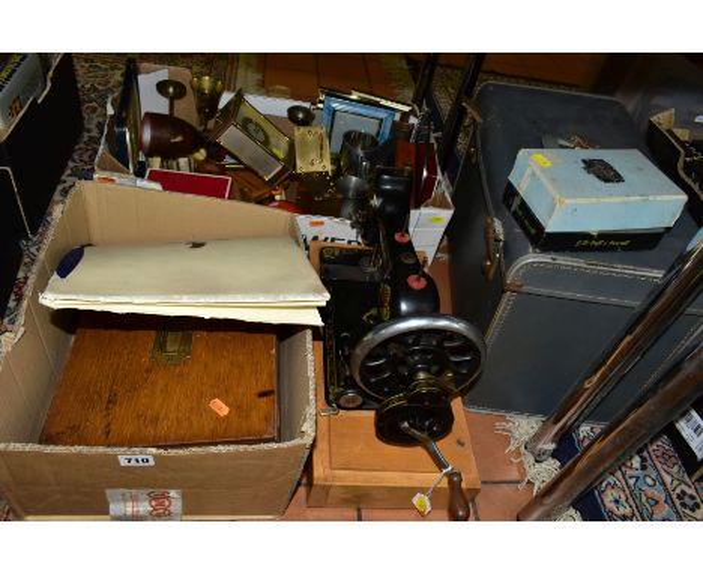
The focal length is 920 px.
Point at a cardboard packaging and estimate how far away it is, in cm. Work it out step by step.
Location: (591, 199)
Edges: (505, 191), (682, 208)
Span in the image = √((682 − 505)² + (208 − 191)²) = 178 px
Physical span ≈ 22.8 cm
Distance = focal length × physical span / span in the image = 920 × 22.8 / 178 = 117.8 cm
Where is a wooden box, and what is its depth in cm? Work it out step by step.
Location: (167, 383)
Edges: (56, 392), (275, 374)
Span in the image = √((275 − 56)² + (392 − 374)²) = 220 px
Physical span ≈ 28.4 cm
Distance = focal length × physical span / span in the image = 920 × 28.4 / 220 = 118.8 cm
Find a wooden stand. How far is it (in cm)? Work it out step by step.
Location: (379, 462)
Edges: (313, 450), (478, 477)
Span in the image = √((478 − 313)² + (477 − 450)²) = 167 px
Physical span ≈ 21.6 cm
Distance = focal length × physical span / span in the image = 920 × 21.6 / 167 = 119.0 cm
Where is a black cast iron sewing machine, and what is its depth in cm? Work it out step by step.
Location: (395, 331)
Edges: (362, 196), (452, 517)
Span in the image = √((452 − 362)² + (517 − 196)²) = 333 px
Physical span ≈ 41.2 cm
Distance = focal length × physical span / span in the image = 920 × 41.2 / 333 = 113.8 cm
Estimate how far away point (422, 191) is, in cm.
142.5
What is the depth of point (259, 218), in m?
1.290
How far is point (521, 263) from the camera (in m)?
1.180
